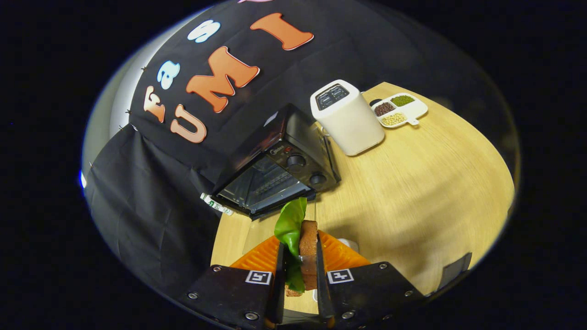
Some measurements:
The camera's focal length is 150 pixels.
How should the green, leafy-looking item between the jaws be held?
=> Gently, to avoid crushing it.
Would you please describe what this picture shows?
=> A gripper with orange fingers holds a green, leafy-looking item and something brown near a black toaster oven, a white appliance and a divided white dish on a table, with colourful letters on a dark backdrop behind.
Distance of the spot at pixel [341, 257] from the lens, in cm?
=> I'd estimate 8.8 cm.
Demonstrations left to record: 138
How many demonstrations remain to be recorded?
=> There are 138 demonstrations left to record.
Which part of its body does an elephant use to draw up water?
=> Its trunk.
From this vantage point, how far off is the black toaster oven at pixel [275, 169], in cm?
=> About 52.3 cm.
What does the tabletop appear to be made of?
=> Light-coloured wood.
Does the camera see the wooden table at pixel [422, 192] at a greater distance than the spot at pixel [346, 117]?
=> no
